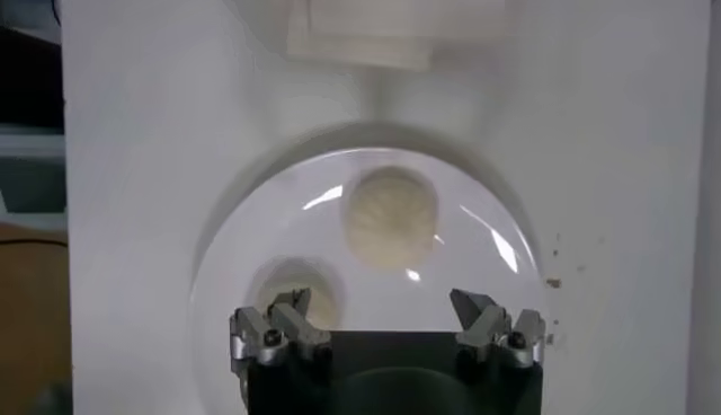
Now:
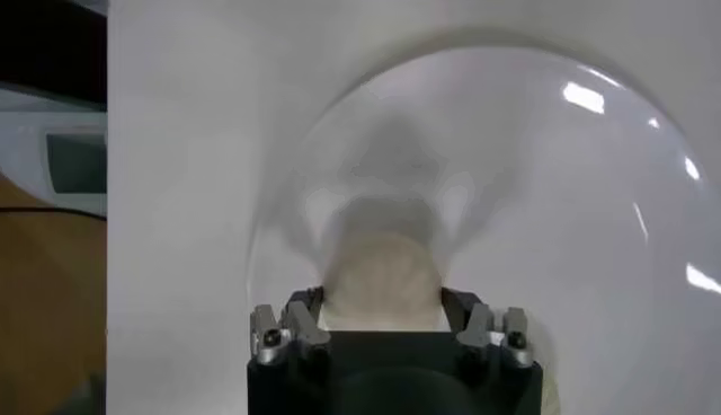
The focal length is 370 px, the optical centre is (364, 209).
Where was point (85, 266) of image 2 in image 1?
[42, 278]
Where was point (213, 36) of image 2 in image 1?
[156, 129]
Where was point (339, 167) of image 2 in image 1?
[260, 236]
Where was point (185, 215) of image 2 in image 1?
[139, 273]
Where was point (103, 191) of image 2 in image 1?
[59, 210]
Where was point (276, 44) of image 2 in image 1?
[209, 135]
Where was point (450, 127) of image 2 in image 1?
[345, 203]
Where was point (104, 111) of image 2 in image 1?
[56, 133]
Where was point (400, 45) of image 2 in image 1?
[308, 135]
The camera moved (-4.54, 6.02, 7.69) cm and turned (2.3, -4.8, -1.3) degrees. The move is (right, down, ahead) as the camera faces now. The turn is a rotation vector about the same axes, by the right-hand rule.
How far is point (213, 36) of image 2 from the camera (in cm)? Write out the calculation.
In image 1: (156, 129)
Lens distortion: small
With the camera's turn undone = (156, 129) rotated by (-2.3, 4.8, 1.3) degrees = (198, 143)
Disparity in y = 143 - 36 = 107 px
Pixels from centre = 143 - 209 = -66 px
Depth = (focal length * move down - pixels from centre * move ahead) / disparity = (370 * 6.02 - (-66) * 7.69) / 107 = (2227.4 - (-507.54)) / 107 = 2734.94 / 107 = 25.6 cm
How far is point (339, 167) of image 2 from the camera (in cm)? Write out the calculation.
In image 1: (260, 236)
Lens distortion: small
With the camera's turn undone = (260, 236) rotated by (-2.3, 4.8, 1.3) degrees = (292, 248)
Disparity in y = 248 - 167 = 81 px
Pixels from centre = 248 - 209 = 39 px
Depth = (focal length * move down - pixels from centre * move ahead) / disparity = (370 * 6.02 - 39 * 7.69) / 81 = (2227.4 - 299.91) / 81 = 1927.49 / 81 = 23.8 cm
